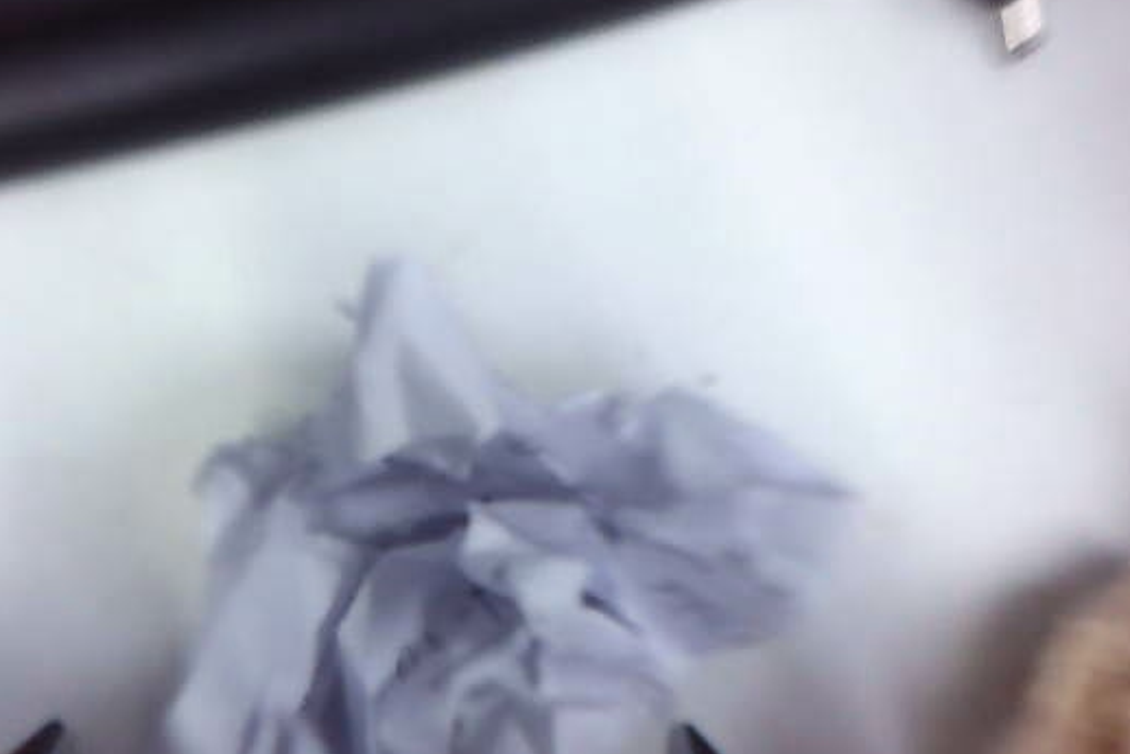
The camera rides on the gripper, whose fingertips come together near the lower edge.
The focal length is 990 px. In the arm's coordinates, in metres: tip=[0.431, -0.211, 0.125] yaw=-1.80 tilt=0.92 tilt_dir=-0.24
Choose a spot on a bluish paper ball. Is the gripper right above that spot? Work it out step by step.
Bluish paper ball: at (490, 610)
Going straight down, the gripper lands at: (377, 739)
Offset right in the image ~ 0.012 m
Offset up in the image ~ 0.014 m
Image right, in the arm's axes = (cos(yaw), sin(yaw)) = (cos(-1.80), sin(-1.80)) = (-0.227, -0.974)
Image up, in the arm's axes = (-sin(yaw), cos(yaw)) = (0.974, -0.227)
Move = offset right * image right + offset up * image up = 0.012 * (-0.227, -0.974) + 0.014 * (0.974, -0.227) = (0.011, -0.015) m
Goal = tip + move = (0.431, -0.211) + (0.011, -0.015) = (0.442, -0.226) m
Distance to move = sqrt(0.011**2 + (-0.015)**2) = 0.019 m
Lined up (within 0.02 m)? 0.019 < 0.02, so yes
